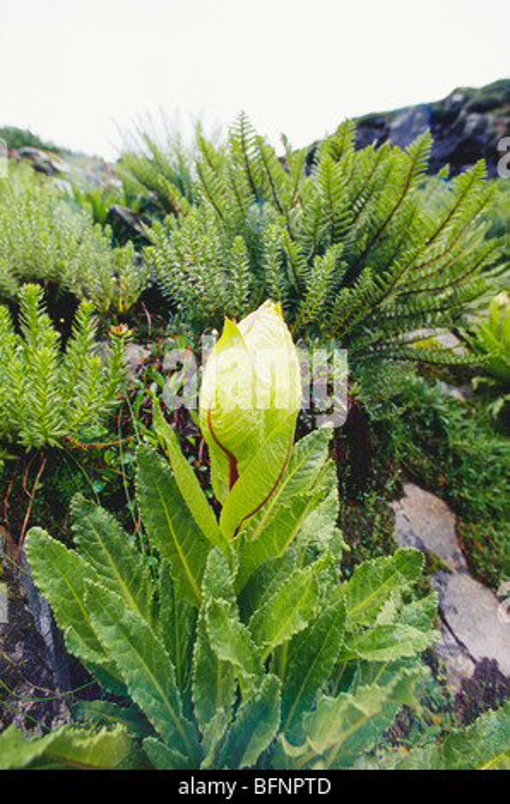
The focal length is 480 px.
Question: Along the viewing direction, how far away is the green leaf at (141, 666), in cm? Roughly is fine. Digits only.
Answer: 48

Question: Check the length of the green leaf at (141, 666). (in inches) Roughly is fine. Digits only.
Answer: 8

